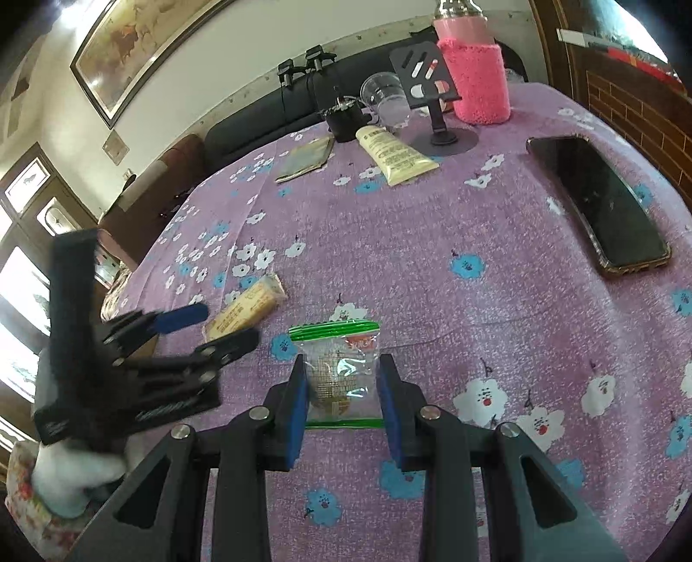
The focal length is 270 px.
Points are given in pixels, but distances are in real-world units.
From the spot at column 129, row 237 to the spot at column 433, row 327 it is 151.9 cm.
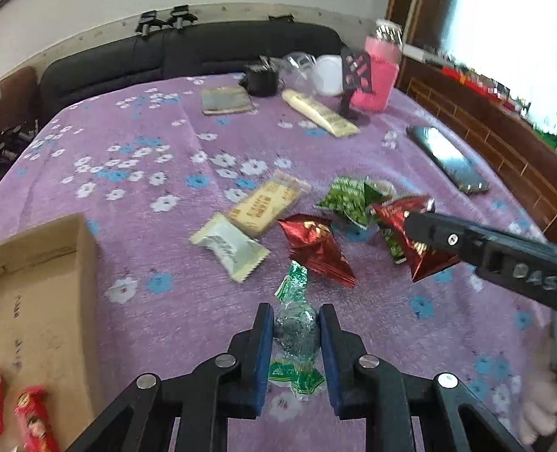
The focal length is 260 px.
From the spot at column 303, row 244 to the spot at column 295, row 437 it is 13.0 cm.
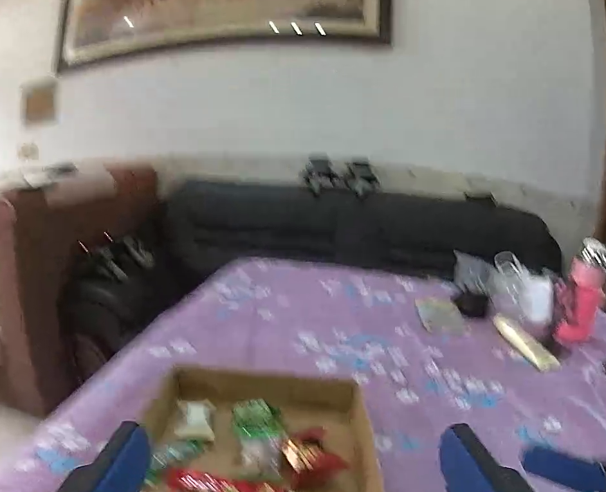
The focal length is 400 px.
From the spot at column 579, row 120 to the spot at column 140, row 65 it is 232.1 cm.
